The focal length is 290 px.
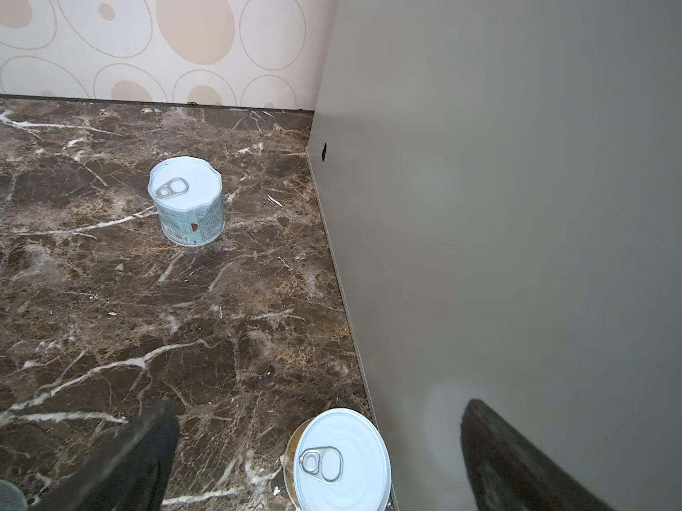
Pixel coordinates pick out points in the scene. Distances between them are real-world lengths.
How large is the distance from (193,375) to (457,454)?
0.230 metres

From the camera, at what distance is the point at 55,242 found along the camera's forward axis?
286mm

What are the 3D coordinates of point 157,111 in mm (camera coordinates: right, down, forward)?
(-285, -208, 420)

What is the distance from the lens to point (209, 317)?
0.971 ft

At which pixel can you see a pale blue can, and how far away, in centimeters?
[186, 205], 28.5 centimeters

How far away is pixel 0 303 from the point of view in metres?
0.245

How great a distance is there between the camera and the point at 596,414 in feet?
0.380

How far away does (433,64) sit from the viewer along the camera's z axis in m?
0.182

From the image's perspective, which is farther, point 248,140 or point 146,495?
point 248,140

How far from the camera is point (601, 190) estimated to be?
10.9 centimetres

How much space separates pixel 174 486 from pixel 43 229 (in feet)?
0.941

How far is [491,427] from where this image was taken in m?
0.083

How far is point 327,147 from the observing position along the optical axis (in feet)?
1.212

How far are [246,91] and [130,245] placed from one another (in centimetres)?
32.9

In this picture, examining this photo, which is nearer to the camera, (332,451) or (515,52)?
(515,52)

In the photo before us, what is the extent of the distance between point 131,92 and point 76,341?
38.2 cm

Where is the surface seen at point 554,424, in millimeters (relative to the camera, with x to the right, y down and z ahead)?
(91, 68, 130)

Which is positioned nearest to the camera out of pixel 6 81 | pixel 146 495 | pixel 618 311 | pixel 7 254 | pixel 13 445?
pixel 146 495

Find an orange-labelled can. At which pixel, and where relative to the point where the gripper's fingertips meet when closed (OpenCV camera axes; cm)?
(339,460), offset (0.7, 9.4, 12.3)
